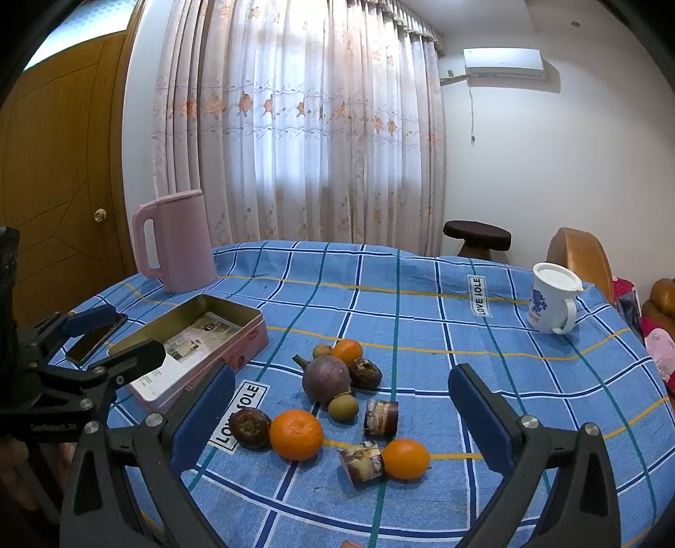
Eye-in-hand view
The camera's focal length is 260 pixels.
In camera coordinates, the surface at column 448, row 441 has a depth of 19.8 centimeters.
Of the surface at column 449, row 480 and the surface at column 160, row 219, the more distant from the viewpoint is the surface at column 160, row 219.
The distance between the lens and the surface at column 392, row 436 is 20.4 centimeters.
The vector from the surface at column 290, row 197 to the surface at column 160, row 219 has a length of 98.6 centimeters.
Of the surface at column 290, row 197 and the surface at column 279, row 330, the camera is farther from the surface at column 290, row 197.
